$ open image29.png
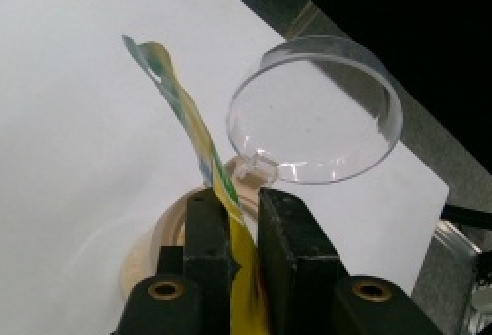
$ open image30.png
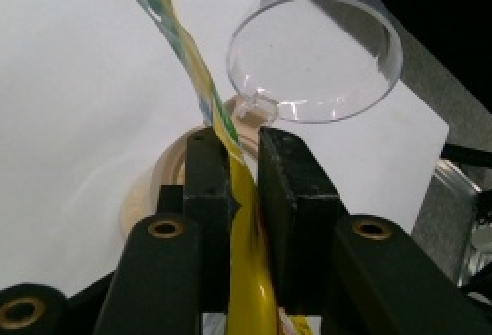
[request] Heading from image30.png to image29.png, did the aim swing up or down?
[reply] up
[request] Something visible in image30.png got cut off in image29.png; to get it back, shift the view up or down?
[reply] down
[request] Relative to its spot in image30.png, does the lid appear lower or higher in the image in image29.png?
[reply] lower
